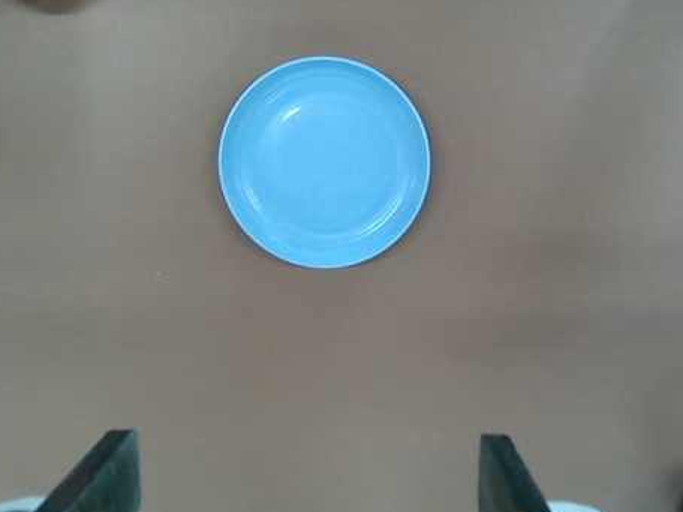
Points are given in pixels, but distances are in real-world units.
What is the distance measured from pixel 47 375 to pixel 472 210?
48.7 cm

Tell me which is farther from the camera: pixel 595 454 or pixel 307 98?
pixel 595 454

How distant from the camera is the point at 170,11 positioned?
21.17 inches

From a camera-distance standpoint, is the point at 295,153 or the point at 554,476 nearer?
the point at 295,153

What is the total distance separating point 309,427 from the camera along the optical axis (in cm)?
63.8

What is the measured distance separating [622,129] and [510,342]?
0.24m

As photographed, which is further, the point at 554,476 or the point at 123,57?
the point at 554,476

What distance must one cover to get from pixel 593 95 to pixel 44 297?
0.59 metres

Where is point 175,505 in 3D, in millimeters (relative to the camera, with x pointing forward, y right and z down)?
(670, -189, 284)

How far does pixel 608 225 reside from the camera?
569mm

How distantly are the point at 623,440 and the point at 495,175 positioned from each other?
327 mm

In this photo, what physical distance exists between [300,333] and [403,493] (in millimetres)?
220

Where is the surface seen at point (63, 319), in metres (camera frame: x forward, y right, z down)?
(0.620, -0.294, 0.067)

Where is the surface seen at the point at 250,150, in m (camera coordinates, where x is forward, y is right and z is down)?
(0.562, -0.088, -0.103)

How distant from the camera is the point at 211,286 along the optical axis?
604 mm

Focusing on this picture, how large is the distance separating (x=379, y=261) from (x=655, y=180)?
0.28m

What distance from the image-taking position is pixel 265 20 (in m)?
0.54

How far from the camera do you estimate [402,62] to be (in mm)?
540

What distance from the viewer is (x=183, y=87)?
555 mm

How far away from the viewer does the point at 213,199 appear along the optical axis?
0.58 meters

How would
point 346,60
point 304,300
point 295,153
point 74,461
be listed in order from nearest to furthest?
point 346,60 → point 295,153 → point 304,300 → point 74,461

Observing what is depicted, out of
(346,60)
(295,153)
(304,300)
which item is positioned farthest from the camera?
(304,300)

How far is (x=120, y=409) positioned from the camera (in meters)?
0.64
